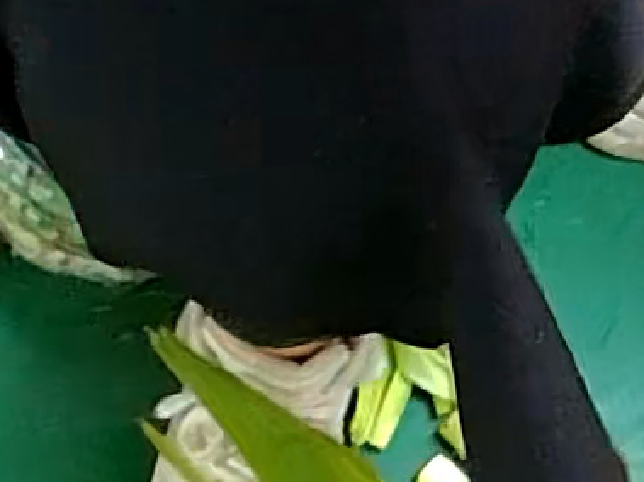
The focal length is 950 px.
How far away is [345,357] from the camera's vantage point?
457 mm

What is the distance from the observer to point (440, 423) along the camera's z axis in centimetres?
55.5

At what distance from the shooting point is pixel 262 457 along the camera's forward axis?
1.457 feet

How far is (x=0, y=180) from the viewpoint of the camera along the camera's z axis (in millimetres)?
516

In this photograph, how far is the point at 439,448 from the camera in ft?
1.816

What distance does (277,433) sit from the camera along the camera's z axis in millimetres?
444

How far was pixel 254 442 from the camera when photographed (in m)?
0.440

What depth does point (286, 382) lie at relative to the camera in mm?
453

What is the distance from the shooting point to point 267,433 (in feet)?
1.445
